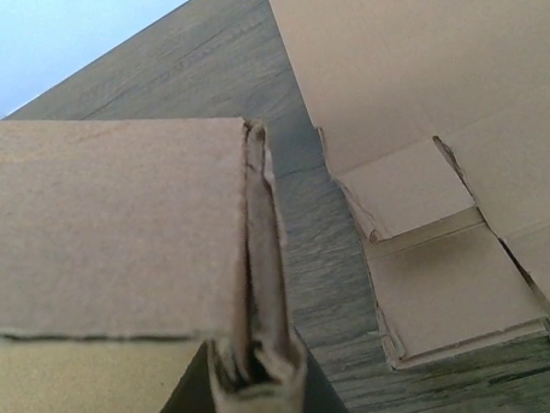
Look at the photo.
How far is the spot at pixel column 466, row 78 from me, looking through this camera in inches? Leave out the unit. 9.9
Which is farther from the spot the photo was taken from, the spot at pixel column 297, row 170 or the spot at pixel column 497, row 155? spot at pixel column 297, row 170
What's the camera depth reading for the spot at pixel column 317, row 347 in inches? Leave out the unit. 9.2
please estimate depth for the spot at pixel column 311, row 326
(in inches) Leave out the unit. 9.5
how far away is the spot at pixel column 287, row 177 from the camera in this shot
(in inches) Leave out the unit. 11.5
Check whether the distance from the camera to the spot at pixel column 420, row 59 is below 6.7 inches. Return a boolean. False
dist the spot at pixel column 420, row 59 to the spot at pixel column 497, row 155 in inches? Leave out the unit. 3.1
